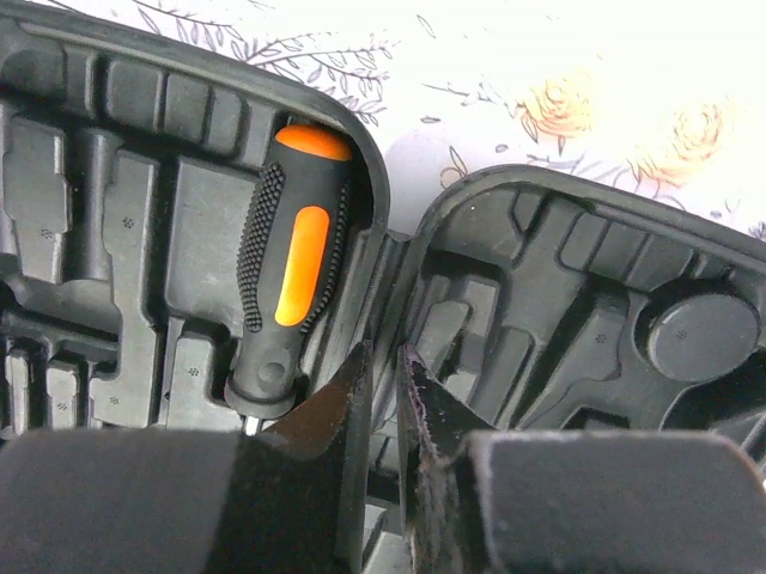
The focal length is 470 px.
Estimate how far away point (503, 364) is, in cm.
16.2
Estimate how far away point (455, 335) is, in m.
0.15
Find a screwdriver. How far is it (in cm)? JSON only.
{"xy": [293, 236], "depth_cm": 13.2}
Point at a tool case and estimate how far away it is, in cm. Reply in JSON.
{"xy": [567, 301], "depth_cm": 15.6}
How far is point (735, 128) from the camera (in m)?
0.15
